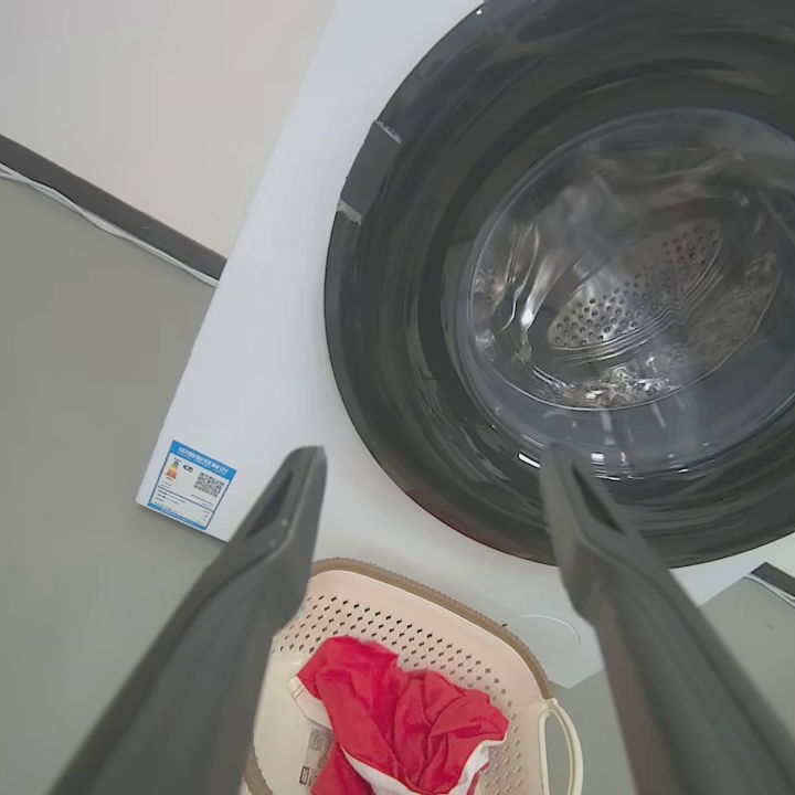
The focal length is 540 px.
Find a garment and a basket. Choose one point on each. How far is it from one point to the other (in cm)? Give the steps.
Garment: at (419, 727), depth ≈ 55.1 cm
Basket: at (364, 603), depth ≈ 57.8 cm
Gap in the image plane ≈ 13.3 cm
Depth gap = 57.8 - 55.1 = 2.7 cm
Total distance = sqrt(gap in the image plane^2 + depth gap^2) = sqrt(13.3^2 + 2.7^2) = 13.6 cm
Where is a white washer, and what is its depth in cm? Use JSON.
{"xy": [256, 406], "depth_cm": 52.3}
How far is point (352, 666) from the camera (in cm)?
58.5
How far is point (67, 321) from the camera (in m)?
0.751
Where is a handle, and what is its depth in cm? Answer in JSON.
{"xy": [555, 710], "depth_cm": 56.5}
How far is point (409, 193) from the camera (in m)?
0.383
